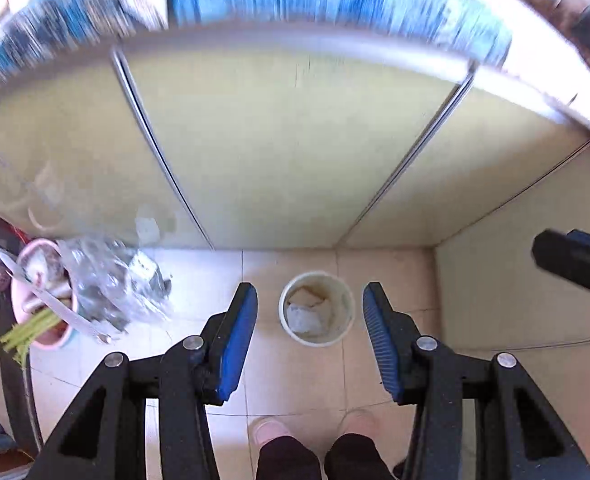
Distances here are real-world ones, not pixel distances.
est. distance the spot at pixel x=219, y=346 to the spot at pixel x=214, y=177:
37.3 centimeters
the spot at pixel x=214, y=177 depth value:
41.3 centimeters
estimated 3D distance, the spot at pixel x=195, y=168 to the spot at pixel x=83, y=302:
56.8 centimeters
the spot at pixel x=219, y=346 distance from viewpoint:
7.9 centimeters
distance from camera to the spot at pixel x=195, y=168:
38.5 centimeters
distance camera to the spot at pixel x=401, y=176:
42.3 centimeters
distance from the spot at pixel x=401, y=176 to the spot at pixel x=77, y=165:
53.4 centimeters
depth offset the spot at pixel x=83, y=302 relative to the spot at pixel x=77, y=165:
26.4 centimeters
